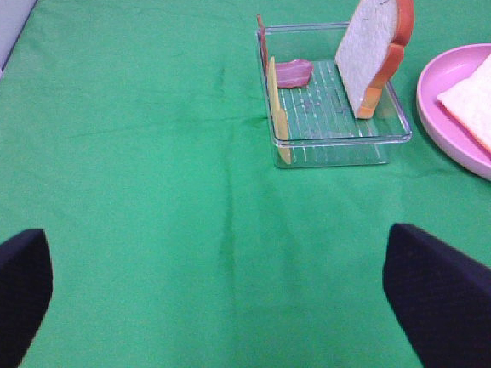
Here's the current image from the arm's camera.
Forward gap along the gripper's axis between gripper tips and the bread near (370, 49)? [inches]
Something like 13.7 inches.

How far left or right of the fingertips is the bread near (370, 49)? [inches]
From here, 6.6 inches right.

